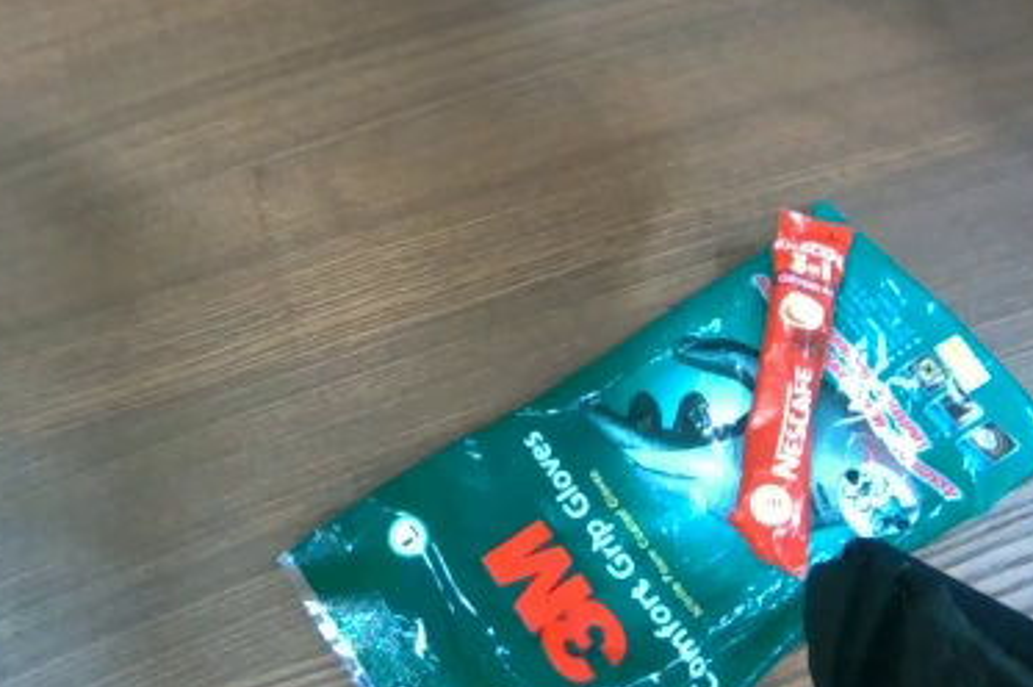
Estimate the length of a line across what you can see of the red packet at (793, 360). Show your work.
True span: about 14.7 cm
Endpoints: (767, 560), (813, 219)
Apparent span = sqrt((813 - 767)^2 + (560 - 219)^2) = 344 px
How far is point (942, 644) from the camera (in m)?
0.077
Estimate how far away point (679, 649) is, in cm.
32.4
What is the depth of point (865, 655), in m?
0.090
